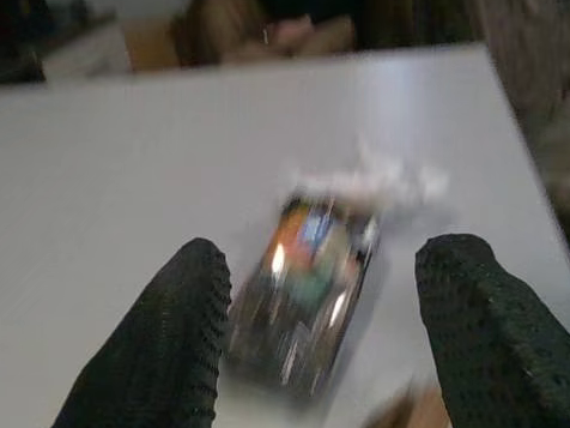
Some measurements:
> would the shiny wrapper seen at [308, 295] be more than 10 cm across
no
